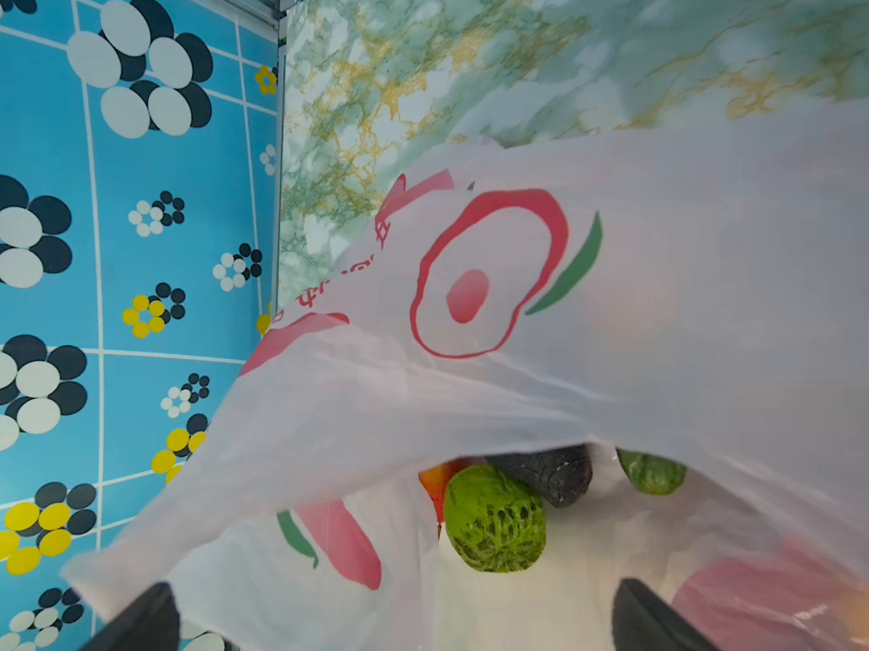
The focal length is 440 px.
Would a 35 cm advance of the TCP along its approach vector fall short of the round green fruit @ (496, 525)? no
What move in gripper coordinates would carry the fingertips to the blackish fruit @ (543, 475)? 9.8 cm right, then 9.7 cm down, then 15.3 cm forward
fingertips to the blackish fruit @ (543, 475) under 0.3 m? yes
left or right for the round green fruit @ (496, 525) right
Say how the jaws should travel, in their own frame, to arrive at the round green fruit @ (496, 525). 7.0 cm right, then 12.5 cm down, then 14.1 cm forward
